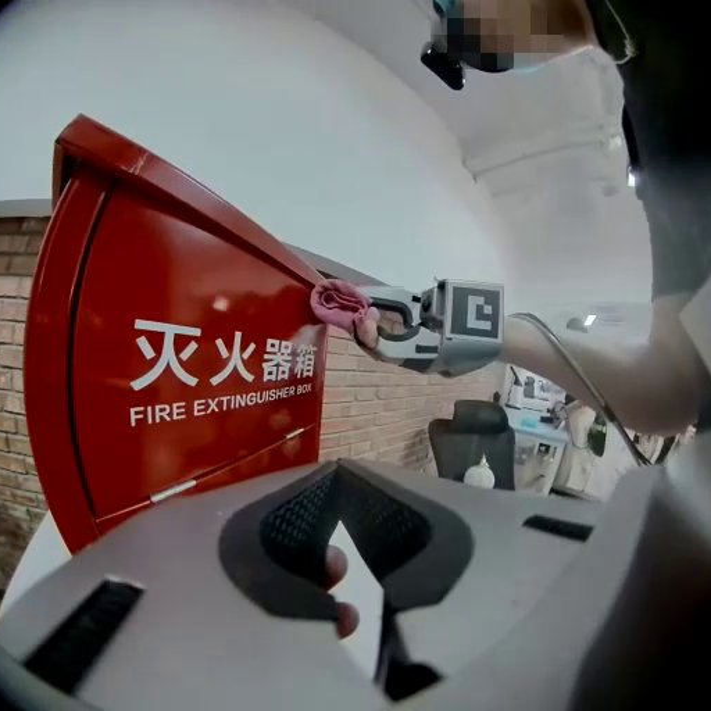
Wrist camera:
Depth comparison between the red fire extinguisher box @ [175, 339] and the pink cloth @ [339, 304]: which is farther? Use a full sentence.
Given the red fire extinguisher box @ [175, 339] and the pink cloth @ [339, 304], the farther one from the lens is the pink cloth.
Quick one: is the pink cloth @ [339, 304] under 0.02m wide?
No
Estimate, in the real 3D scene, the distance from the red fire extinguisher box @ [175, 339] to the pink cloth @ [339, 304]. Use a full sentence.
Between the red fire extinguisher box @ [175, 339] and the pink cloth @ [339, 304], the distance is 0.174m.
